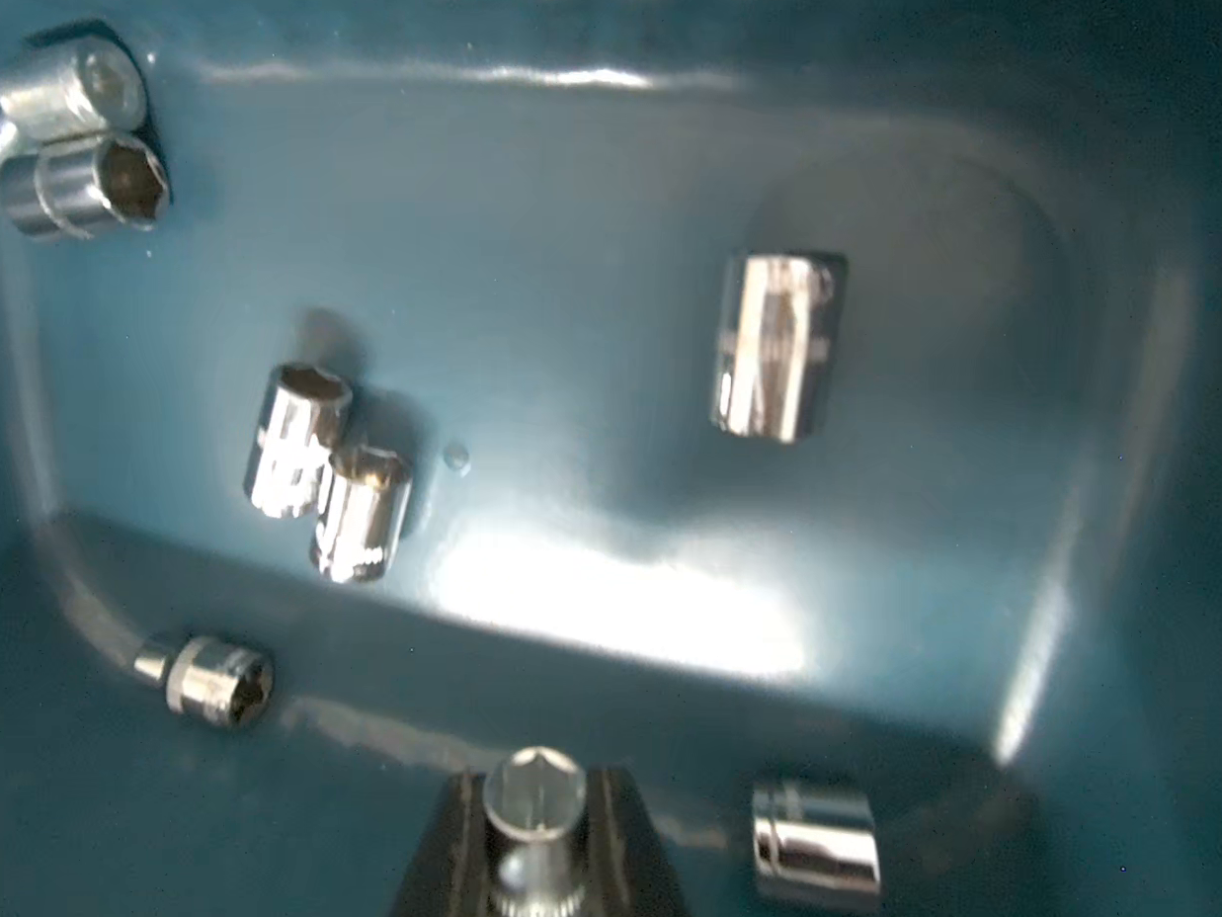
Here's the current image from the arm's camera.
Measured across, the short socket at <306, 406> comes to 14 millimetres.
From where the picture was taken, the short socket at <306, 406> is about 125 millimetres away.
